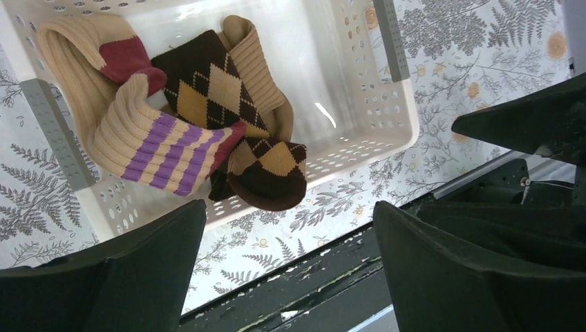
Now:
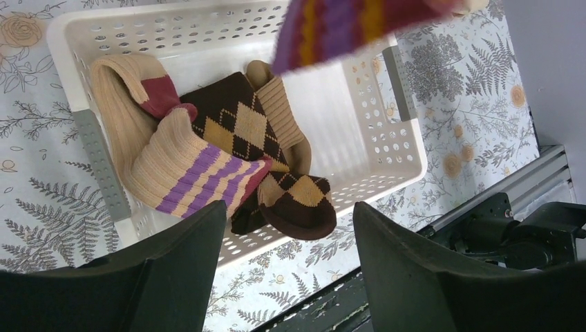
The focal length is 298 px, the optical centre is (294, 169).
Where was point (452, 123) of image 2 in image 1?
[467, 81]
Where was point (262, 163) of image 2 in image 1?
[228, 131]
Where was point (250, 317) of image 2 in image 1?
[233, 277]
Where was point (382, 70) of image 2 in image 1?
[376, 23]
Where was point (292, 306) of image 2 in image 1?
[276, 268]
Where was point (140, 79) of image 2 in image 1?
[100, 42]
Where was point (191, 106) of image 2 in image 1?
[155, 71]
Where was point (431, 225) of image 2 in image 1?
[432, 193]
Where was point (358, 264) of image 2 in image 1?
[346, 230]
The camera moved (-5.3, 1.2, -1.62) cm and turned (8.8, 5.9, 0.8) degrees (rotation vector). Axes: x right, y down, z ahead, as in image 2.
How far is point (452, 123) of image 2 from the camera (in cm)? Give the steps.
Match in image 1: (467, 81)
Lens distortion: small
Corrected for the turn = (467, 81) rotated by (-8.8, -5.9, -0.8) degrees = (423, 130)
Parallax in x = 423 - 452 = -29 px
Pixels from centre = 423 - 294 = 129 px
Depth = (focal length · move right - pixels from centre · move ahead) / parallax = (298 · (-5.3) - 129 · (-1.62)) / (-29) = (-1579.4 - (-208.98)) / (-29) = -1370.42 / (-29) = 47.3 cm
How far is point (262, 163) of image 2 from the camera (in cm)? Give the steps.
Match in image 1: (228, 131)
Lens distortion: small
Corrected for the turn = (228, 131) rotated by (-8.8, -5.9, -0.8) degrees = (195, 178)
Parallax in x = 195 - 262 = -67 px
Pixels from centre = 195 - 294 = -99 px
Depth = (focal length · move right - pixels from centre · move ahead) / parallax = (298 · (-5.3) - (-99) · (-1.62)) / (-67) = (-1579.4 - 160.38) / (-67) = -1739.78 / (-67) = 26.0 cm
